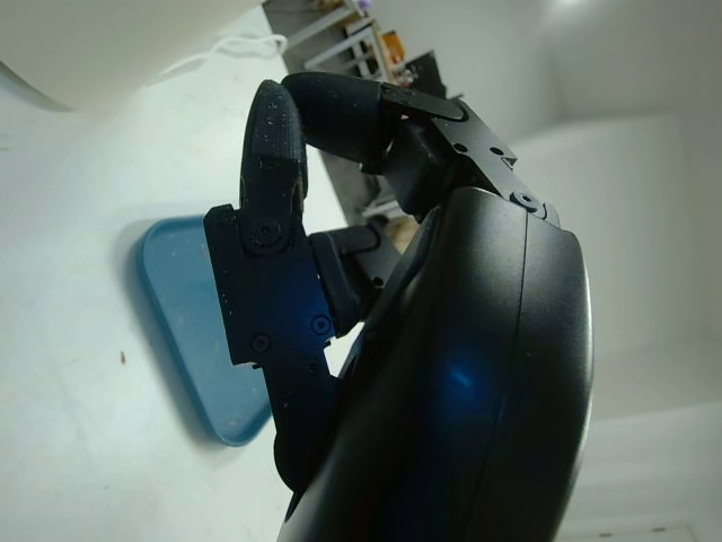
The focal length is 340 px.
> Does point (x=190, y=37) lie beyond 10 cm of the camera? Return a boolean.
True
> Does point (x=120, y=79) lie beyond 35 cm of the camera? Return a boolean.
False
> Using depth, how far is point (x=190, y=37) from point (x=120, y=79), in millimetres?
It's about 48 mm.
